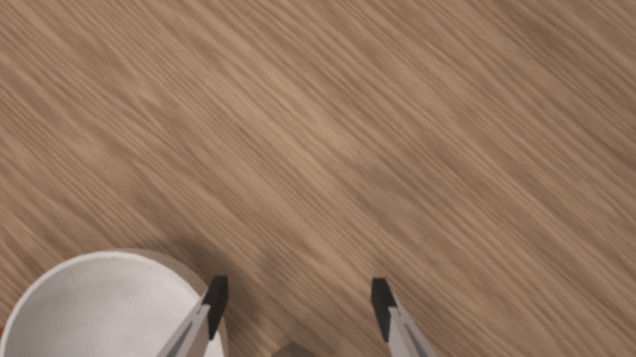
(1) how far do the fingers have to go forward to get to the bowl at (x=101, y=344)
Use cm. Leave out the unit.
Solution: 3.6
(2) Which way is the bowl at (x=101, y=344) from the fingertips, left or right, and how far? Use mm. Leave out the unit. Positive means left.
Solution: +144
